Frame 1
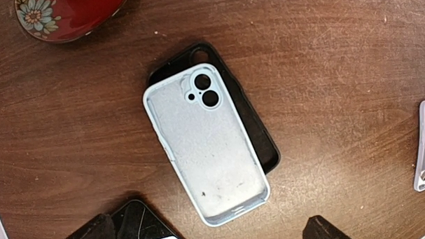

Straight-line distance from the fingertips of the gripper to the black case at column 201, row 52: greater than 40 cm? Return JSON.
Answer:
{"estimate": false}
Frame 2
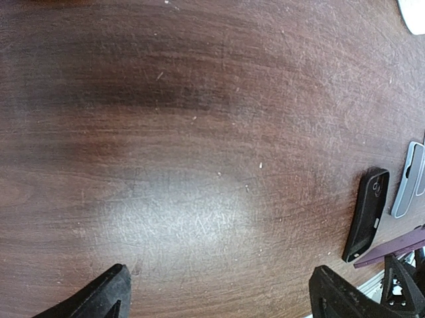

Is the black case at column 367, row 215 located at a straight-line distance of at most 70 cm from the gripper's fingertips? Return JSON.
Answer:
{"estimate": true}
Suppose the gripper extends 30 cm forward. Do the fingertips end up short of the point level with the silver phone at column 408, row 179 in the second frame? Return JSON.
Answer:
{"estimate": false}
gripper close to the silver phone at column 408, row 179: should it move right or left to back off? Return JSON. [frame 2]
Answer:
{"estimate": "left"}
